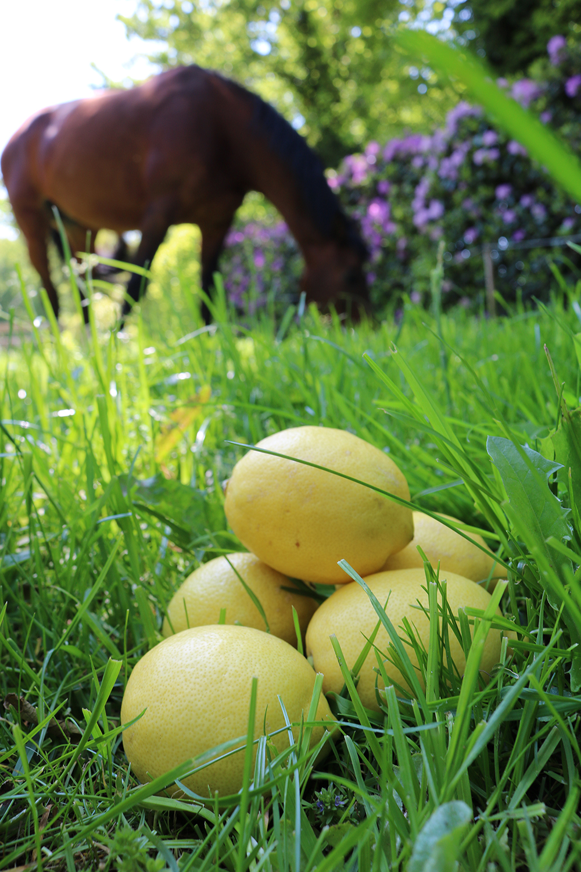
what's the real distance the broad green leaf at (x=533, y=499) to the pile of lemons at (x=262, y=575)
12.9 cm
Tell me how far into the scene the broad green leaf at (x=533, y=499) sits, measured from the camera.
27.1 cm
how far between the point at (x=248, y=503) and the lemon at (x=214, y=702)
8.7 cm
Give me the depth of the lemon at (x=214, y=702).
26.5 cm
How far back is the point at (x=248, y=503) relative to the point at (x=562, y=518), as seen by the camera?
4.1 cm
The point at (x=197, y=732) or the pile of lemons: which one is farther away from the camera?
The pile of lemons
